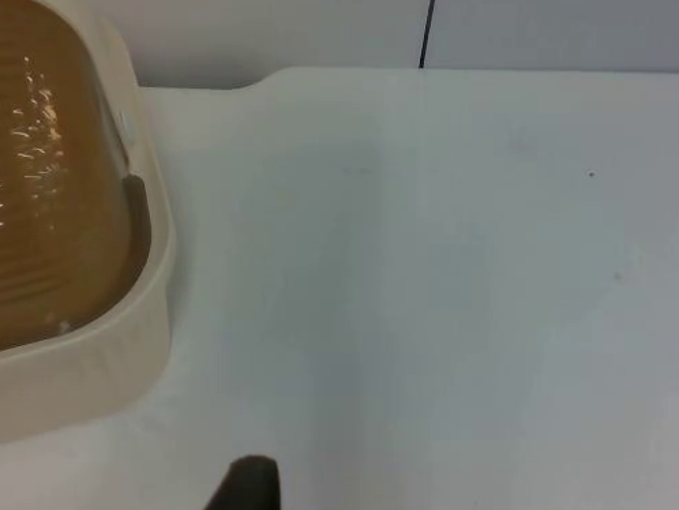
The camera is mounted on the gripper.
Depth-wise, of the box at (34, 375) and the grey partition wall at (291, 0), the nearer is the box.
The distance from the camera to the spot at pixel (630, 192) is 25.7 inches.
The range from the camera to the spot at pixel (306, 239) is 24.2 inches.
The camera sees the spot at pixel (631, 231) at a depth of 24.9 inches.
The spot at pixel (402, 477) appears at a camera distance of 20.3 inches.
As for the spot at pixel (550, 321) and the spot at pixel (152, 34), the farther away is the spot at pixel (152, 34).
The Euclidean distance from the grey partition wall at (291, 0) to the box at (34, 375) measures 14.5 inches.
